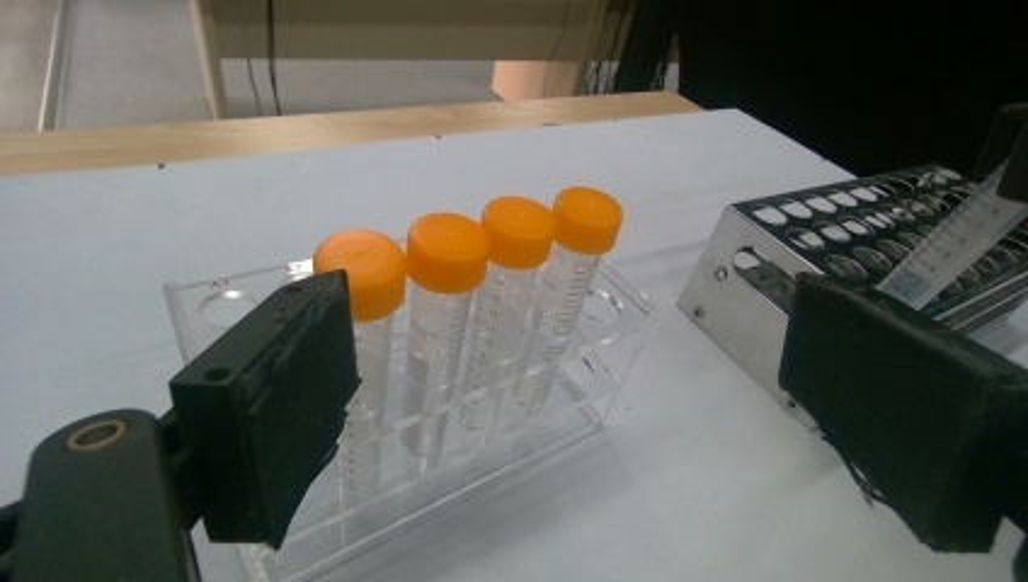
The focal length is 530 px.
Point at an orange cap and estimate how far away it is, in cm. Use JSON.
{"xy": [357, 250], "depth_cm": 12.2}
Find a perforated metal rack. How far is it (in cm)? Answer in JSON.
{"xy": [840, 231], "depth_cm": 27.8}
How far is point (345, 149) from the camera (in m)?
0.397
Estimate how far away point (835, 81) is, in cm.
108.5
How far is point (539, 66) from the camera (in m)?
1.880
